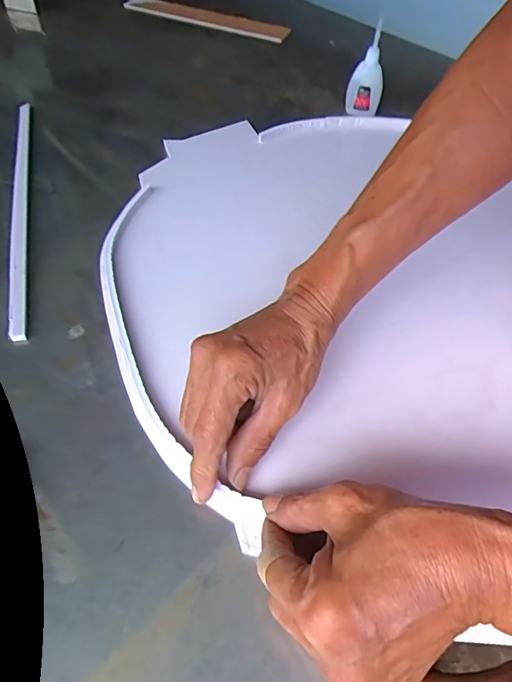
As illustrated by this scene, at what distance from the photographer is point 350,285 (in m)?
0.289

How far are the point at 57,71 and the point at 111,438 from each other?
614 millimetres

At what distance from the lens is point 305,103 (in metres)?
0.640

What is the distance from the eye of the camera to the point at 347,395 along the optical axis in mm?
333

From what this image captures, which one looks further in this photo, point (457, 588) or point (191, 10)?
point (191, 10)

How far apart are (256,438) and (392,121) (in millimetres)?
499

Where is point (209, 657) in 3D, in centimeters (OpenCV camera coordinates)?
(-2.5, 17.4, 23.9)

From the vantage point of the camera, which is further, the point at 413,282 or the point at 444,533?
the point at 413,282

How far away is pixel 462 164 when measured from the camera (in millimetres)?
275

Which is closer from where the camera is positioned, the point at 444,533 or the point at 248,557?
the point at 444,533

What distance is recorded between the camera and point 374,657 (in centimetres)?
18.1

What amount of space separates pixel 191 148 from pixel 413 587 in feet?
1.691

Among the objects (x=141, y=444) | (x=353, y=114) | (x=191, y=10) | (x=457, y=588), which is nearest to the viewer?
(x=457, y=588)

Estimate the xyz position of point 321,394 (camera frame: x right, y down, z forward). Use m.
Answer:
(0.049, 0.040, 0.329)

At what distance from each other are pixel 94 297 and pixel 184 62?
526mm

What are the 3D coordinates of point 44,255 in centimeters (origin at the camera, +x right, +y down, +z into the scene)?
(-19.9, -8.0, 42.5)

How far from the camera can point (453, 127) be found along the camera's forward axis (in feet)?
0.885

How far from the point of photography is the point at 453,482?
0.972ft

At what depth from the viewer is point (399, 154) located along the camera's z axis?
0.942 ft

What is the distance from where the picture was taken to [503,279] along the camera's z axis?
42.1 centimetres

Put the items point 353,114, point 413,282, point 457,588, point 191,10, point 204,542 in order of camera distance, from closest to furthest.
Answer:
1. point 457,588
2. point 204,542
3. point 413,282
4. point 353,114
5. point 191,10

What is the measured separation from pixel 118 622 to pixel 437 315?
331 mm

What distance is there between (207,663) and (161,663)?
2.4 centimetres
